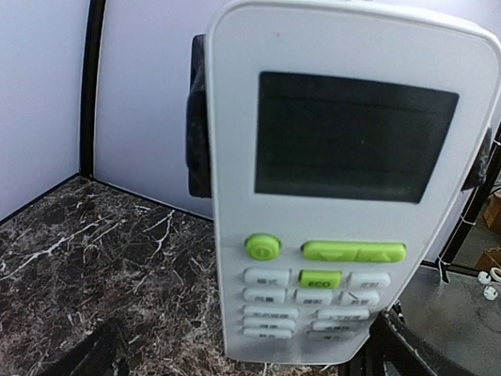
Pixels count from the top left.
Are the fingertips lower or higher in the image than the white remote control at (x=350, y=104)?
lower

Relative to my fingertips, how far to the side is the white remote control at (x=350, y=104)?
right 1.6 centimetres

